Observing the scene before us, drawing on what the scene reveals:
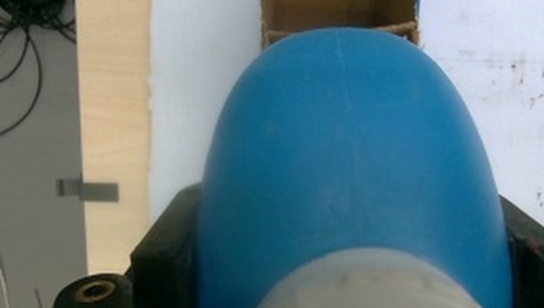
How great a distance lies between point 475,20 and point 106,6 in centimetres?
38.6

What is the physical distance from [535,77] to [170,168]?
397 millimetres

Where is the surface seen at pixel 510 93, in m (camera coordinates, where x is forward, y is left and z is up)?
(0.422, -0.247, 0.063)

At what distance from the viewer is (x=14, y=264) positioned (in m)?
1.227

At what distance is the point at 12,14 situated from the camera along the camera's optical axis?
1.152 m

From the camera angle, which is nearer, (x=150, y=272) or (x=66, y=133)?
(x=150, y=272)

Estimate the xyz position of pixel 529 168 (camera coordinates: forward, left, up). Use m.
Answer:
(0.427, -0.274, -0.015)

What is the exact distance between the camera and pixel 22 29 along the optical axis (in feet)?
3.795

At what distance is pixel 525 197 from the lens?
0.430 metres

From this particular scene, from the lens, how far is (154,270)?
74 mm

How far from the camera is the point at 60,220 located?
47.46 inches

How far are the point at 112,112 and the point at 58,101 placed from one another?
2.632 feet

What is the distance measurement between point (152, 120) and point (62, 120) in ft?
2.752

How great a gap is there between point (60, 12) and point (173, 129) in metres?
0.877

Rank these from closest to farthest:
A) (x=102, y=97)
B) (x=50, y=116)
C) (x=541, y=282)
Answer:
(x=541, y=282), (x=102, y=97), (x=50, y=116)

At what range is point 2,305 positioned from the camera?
124.1 cm

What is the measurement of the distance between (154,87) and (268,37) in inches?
8.61

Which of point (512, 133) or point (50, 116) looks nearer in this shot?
point (512, 133)

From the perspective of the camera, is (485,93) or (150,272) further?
(485,93)

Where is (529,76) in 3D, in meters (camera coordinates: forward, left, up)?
(0.420, -0.265, 0.080)

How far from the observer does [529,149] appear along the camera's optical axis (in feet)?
1.397

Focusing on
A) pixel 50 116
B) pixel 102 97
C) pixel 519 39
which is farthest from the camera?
pixel 50 116

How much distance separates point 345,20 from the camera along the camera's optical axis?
1.403 feet
